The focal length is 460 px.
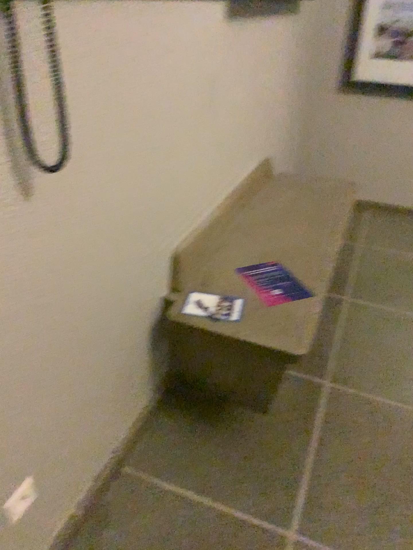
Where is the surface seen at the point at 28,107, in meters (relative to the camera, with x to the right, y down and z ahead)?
(-0.33, -0.30, 0.84)

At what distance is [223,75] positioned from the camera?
1755 millimetres

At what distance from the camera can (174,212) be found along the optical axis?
62.9 inches

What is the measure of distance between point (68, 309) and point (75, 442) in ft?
1.42

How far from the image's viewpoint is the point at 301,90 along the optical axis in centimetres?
328

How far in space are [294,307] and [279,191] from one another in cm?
116

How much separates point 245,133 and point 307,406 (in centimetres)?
128

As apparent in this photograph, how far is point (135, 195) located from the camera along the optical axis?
1.31 m

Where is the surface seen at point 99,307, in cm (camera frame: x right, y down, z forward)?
(-29, 11, 126)

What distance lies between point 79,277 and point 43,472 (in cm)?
51

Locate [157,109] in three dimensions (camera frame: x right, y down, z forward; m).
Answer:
(-0.14, -0.46, 1.32)

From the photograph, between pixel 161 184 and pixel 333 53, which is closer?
pixel 161 184

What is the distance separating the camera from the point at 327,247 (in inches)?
79.0

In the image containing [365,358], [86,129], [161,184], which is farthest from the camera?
[365,358]

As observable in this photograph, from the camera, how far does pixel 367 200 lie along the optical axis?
357cm

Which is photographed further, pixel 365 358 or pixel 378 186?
pixel 378 186

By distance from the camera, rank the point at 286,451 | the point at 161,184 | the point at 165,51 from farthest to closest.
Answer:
the point at 286,451 → the point at 161,184 → the point at 165,51

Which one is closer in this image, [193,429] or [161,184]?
[161,184]

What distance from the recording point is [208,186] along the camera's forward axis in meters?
1.88

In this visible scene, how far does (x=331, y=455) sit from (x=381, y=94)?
257cm

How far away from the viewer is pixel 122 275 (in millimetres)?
1347

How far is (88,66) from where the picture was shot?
0.99 meters

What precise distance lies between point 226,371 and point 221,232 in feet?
2.02
